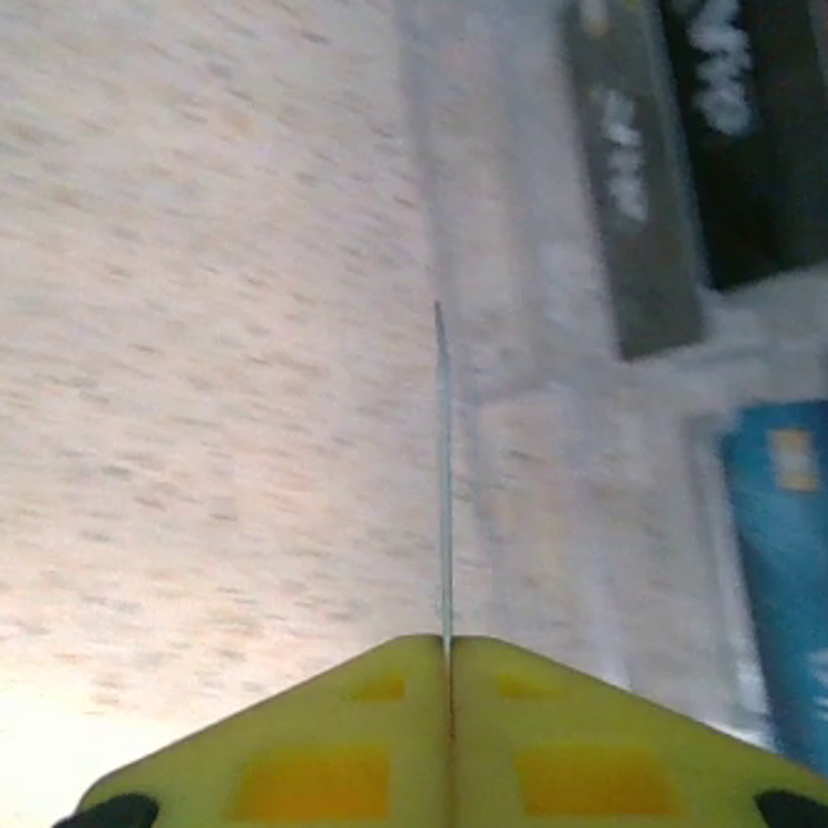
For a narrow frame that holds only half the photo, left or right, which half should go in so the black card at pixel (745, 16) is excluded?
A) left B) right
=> A
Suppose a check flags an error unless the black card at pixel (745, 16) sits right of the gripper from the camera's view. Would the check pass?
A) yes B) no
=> A
